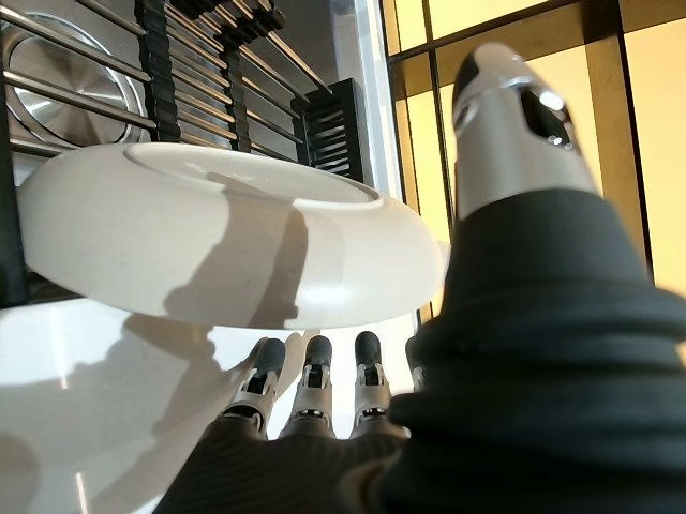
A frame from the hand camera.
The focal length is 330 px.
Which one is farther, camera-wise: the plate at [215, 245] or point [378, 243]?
point [378, 243]
